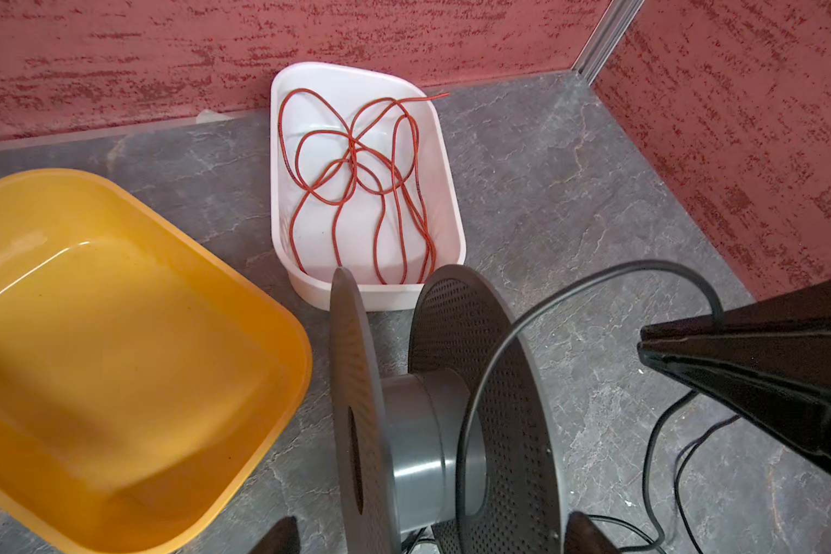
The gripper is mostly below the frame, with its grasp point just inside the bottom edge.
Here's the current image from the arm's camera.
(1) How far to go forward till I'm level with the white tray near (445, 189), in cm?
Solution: Around 32.0 cm forward.
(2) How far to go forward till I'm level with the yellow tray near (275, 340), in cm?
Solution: Around 19.7 cm forward.
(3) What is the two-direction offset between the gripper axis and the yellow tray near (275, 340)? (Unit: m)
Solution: The sideways and vertical offset from the gripper's axis to the yellow tray near (275, 340) is 0.121 m to the left and 0.054 m down.
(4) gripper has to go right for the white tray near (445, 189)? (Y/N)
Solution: Y
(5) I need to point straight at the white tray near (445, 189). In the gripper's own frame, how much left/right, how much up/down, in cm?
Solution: The alignment correction needed for the white tray near (445, 189) in gripper coordinates is 1.9 cm to the right and 3.7 cm up.
